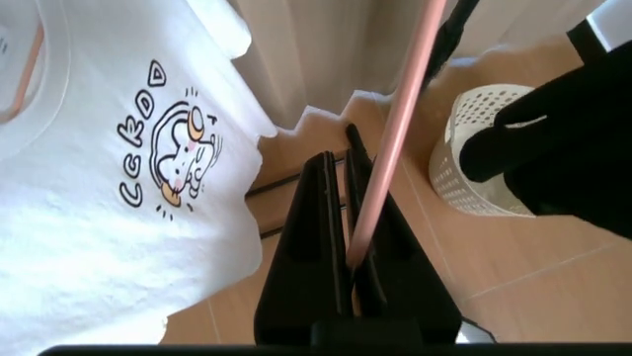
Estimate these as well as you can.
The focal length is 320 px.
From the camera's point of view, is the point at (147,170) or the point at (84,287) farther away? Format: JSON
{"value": "point at (147,170)"}

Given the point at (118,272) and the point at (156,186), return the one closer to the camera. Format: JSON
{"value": "point at (118,272)"}

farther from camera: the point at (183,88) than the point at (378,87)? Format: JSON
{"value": false}

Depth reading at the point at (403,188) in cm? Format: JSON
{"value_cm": 121.0}

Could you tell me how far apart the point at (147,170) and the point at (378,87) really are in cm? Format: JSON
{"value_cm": 101.2}

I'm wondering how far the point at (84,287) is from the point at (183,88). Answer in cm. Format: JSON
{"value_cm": 27.5}

